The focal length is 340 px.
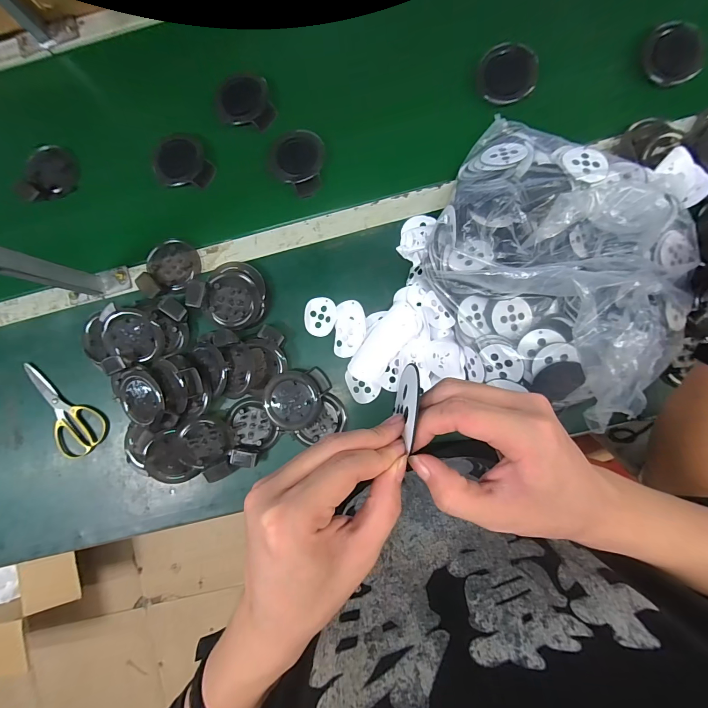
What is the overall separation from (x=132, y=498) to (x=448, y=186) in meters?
0.722

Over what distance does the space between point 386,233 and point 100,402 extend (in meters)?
0.553

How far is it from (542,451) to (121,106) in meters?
0.927

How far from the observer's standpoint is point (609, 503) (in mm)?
192

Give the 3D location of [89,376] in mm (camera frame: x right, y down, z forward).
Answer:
(-450, 38, 580)

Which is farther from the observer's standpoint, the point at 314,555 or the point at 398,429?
the point at 398,429

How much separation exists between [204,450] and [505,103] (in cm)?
74.8

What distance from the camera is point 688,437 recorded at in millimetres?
430

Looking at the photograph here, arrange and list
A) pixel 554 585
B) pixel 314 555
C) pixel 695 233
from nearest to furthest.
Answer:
pixel 314 555 → pixel 554 585 → pixel 695 233

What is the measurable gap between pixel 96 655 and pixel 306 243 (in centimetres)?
184.8

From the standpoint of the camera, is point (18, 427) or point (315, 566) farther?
point (18, 427)

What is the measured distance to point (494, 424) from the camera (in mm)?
170

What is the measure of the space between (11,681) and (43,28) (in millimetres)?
2126

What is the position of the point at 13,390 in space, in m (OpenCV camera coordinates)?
(-0.585, 0.062, 0.586)

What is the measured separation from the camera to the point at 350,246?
547 millimetres

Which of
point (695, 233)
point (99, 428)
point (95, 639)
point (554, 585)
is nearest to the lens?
point (554, 585)

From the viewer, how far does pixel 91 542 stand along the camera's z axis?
0.570 metres

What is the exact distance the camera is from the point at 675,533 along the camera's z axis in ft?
0.644

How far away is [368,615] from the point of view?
0.225 m

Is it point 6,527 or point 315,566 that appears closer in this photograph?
point 315,566

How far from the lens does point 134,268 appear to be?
0.573 m

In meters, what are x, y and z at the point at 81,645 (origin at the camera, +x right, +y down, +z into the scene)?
(-1.072, 1.145, 1.344)

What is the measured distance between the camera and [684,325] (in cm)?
49.8
